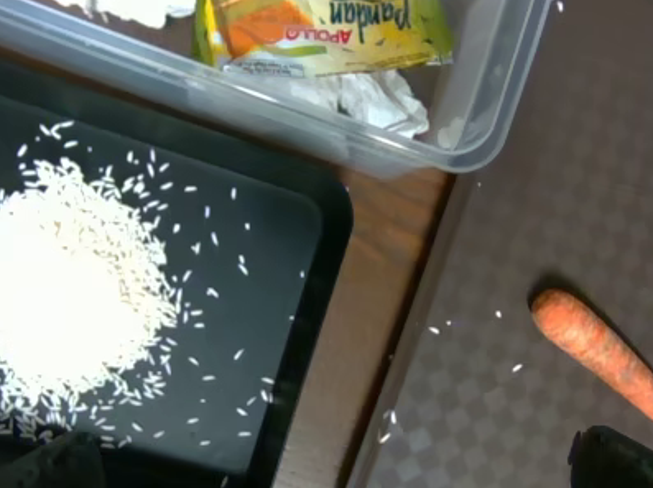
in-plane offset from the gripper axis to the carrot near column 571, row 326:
5 inches to the right, then 3 inches down
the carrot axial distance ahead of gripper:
7 inches
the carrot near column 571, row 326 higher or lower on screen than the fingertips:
higher
